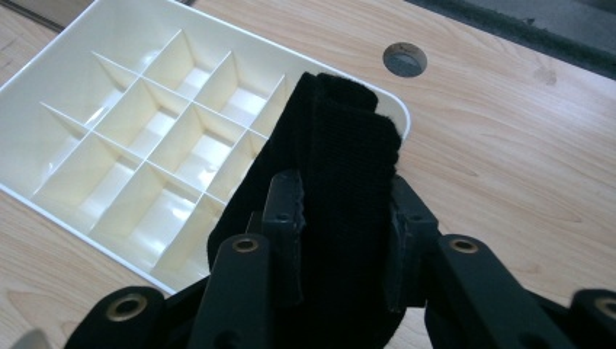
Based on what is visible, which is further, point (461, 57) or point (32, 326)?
point (461, 57)

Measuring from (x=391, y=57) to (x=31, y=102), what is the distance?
0.35 meters

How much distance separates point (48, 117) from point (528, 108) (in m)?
0.47

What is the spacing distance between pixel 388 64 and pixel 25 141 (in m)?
0.36

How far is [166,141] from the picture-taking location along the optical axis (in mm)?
264

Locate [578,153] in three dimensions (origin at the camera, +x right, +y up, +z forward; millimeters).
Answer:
(270, 21, 312)

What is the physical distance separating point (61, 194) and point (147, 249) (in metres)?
0.08

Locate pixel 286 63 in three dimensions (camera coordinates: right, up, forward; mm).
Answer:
(-17, 94, 268)

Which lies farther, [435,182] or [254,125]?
[435,182]

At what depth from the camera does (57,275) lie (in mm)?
264

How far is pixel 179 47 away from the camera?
0.31m

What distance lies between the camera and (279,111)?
11.97 inches

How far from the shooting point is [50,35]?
360 mm

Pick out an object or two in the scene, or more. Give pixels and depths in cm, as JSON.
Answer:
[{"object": "white divided tray", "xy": [109, 146], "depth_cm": 28.0}, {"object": "wooden table", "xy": [509, 159], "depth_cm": 30.9}, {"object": "folded black cloth", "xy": [342, 146], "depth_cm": 8.3}]

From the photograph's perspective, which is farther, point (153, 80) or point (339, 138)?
point (153, 80)

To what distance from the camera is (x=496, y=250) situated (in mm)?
276

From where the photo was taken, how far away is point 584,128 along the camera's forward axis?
1.058 ft

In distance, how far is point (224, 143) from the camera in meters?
0.31
